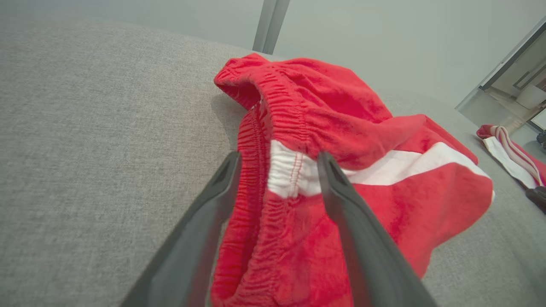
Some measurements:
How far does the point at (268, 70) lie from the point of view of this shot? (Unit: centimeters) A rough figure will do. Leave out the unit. 13
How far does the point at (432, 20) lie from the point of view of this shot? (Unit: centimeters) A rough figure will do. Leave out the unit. 68
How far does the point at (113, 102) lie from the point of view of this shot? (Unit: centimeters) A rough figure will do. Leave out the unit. 16
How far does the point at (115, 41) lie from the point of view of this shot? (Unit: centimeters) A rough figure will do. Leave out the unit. 22
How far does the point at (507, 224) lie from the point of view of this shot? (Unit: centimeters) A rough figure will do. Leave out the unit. 22
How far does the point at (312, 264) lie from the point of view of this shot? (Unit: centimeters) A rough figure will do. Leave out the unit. 11
